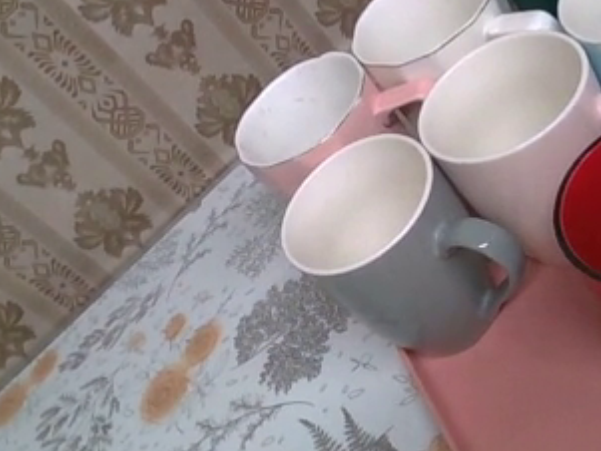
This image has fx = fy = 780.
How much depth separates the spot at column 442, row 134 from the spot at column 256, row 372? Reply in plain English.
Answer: 12.4 centimeters.
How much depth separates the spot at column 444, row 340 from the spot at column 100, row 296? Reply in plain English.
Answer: 27.0 centimeters.
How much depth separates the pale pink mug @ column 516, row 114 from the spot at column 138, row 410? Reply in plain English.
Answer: 16.1 centimeters.
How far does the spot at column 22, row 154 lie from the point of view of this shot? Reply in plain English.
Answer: Somewhere near 62.6 centimeters.
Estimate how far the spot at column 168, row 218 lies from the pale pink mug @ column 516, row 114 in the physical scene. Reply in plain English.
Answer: Around 39.7 centimeters.
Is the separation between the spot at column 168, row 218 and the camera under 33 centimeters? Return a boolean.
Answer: false
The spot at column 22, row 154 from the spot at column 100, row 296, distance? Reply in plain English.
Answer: Looks like 13.0 centimeters.
